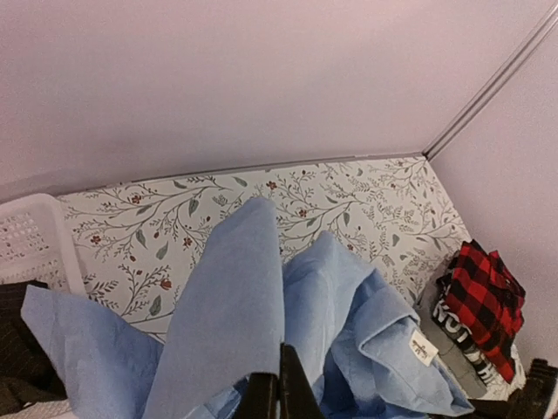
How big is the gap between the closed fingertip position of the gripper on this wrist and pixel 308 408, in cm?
3.7

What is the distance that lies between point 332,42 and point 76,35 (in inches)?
12.49

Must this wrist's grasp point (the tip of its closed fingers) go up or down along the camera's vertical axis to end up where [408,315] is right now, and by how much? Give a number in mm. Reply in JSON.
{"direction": "down", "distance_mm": 42}

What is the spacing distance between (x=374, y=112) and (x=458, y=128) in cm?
34.0

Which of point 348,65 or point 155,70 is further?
point 348,65

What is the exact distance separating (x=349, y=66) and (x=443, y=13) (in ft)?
0.611

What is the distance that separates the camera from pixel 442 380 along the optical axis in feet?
0.674

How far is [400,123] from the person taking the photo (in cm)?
61.6

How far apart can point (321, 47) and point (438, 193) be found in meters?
0.528

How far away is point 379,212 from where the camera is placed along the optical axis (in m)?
0.593

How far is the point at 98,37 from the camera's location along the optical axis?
240mm

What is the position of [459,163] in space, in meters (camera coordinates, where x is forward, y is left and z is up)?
(0.721, -0.511, 0.118)

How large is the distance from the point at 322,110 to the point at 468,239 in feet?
1.690

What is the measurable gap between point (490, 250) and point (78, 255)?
3.010 feet

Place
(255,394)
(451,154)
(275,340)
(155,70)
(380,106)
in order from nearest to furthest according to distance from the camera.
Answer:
(255,394), (275,340), (155,70), (380,106), (451,154)

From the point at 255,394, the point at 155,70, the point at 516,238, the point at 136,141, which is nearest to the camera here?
the point at 255,394

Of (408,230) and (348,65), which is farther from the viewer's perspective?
(408,230)

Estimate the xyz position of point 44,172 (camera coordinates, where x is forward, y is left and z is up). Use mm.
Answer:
(357, 354, 51)

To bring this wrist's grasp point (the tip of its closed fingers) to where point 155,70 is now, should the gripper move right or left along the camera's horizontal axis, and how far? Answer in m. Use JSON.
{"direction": "left", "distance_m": 0.143}

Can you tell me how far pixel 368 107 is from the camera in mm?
524

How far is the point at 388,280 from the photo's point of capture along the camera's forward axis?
1.684 ft

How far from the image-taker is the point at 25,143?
299 mm

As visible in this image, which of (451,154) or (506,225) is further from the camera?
(451,154)

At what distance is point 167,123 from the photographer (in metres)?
0.392

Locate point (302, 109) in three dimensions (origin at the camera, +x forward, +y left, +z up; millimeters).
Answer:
(470, -43, 158)

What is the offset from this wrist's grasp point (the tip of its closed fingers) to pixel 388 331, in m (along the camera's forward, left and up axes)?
(0.120, -0.090, -0.049)

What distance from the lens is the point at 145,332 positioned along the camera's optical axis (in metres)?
0.347
